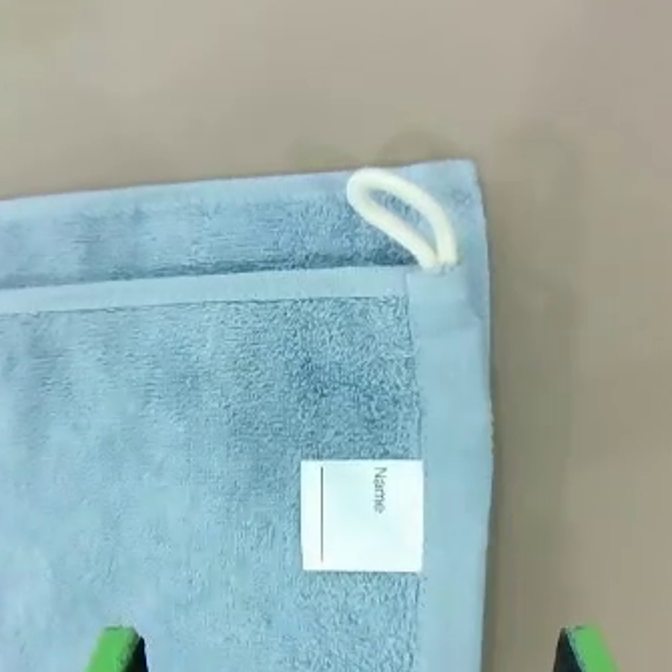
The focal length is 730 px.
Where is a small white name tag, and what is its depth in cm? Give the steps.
Pixel: (362, 516)
Edge pixels: (301, 516), (422, 516)
Apparent size = 422 - 301 = 121 px
True size ~ 3.5 cm
Depth = focal length * true size / apparent size = 730 * 3.5 / 121 = 21.1 cm
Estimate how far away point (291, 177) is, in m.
0.196
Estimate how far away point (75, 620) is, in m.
0.232
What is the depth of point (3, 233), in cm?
21.4
